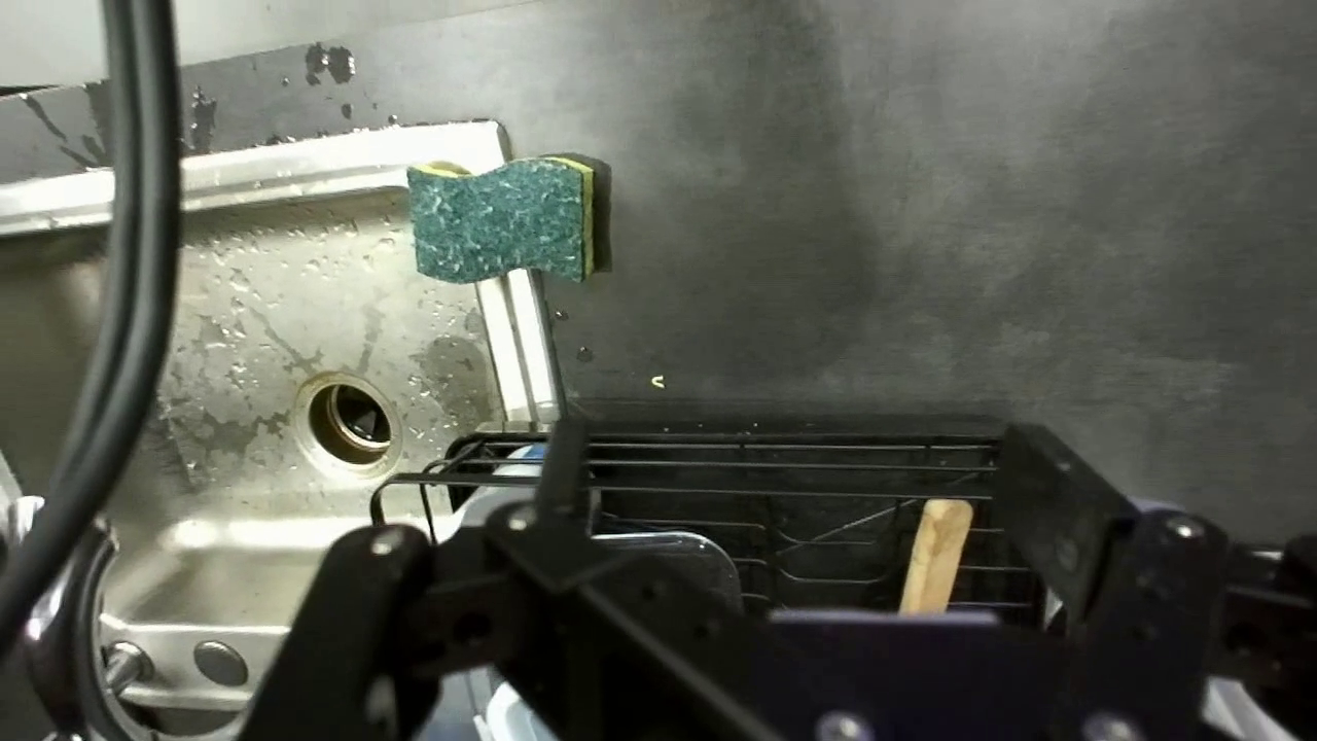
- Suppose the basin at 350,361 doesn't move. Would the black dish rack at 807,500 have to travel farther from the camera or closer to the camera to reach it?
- farther
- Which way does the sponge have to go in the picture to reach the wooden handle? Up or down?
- down
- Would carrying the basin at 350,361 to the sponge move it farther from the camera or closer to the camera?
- closer
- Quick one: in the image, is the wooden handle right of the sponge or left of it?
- right
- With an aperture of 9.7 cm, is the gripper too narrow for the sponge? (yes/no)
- no
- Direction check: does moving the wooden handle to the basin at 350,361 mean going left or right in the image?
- left
